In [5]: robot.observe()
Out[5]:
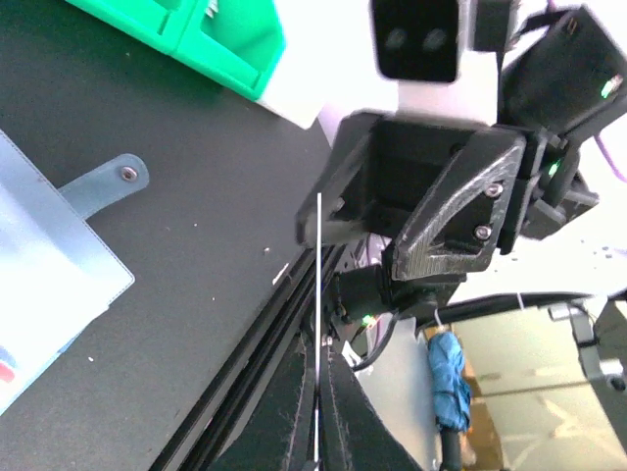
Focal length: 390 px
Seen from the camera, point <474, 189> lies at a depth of 15 centimetres.
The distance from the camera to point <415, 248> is 13 centimetres.
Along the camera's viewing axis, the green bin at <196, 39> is 31 centimetres out.
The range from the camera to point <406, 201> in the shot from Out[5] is 21 centimetres.
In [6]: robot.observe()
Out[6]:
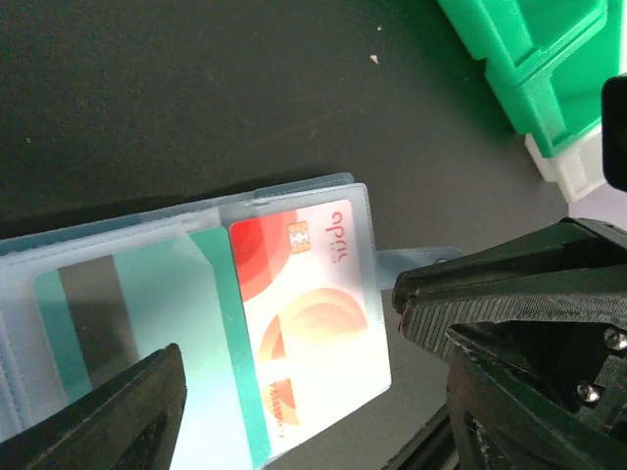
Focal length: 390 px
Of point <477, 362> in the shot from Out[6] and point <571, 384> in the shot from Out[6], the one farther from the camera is point <571, 384> in the shot from Out[6].
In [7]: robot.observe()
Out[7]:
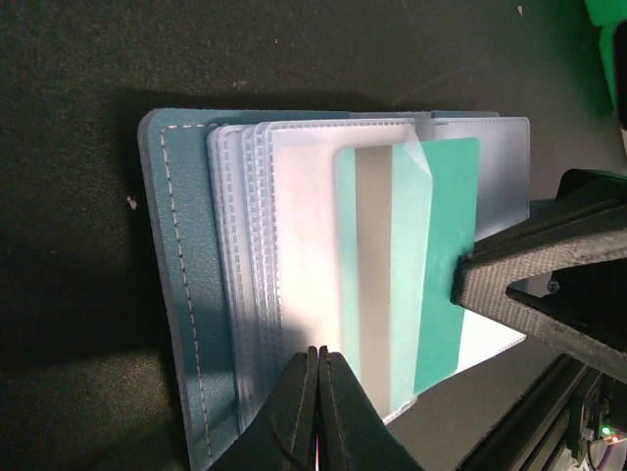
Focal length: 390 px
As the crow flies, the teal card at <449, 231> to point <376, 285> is 3 centimetres.
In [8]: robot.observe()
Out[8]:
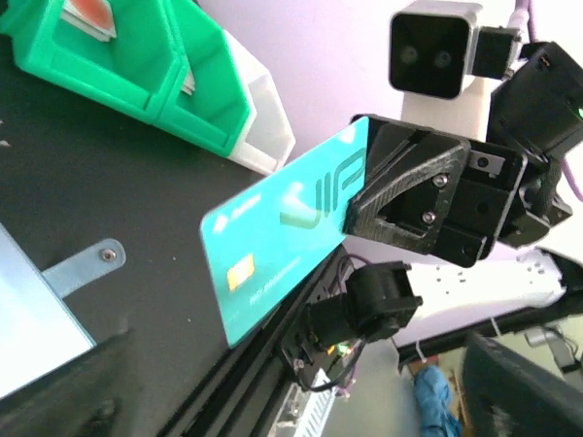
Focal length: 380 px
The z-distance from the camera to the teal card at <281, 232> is 13 centimetres.
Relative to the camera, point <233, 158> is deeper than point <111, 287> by 21 centimetres.
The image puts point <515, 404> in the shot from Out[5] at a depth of 348 centimetres.
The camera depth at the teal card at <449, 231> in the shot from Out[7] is 12 centimetres.
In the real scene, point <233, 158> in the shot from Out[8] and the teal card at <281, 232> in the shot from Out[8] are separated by 39 centimetres, point to point.
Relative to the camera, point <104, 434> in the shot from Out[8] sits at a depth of 8 centimetres.
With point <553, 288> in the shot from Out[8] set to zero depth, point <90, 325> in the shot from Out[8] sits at -19 centimetres.
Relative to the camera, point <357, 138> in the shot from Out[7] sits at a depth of 10 centimetres.
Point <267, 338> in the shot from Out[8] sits 44 centimetres from the camera.
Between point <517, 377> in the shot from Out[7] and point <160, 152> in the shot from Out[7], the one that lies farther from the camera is point <517, 377> in the shot from Out[7].
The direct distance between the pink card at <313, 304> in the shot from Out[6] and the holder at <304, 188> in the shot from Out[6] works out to 5 centimetres.
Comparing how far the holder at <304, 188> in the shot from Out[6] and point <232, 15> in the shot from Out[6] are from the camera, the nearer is point <232, 15> in the shot from Out[6].
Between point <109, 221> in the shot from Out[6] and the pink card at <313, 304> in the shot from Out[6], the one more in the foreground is point <109, 221> in the shot from Out[6].
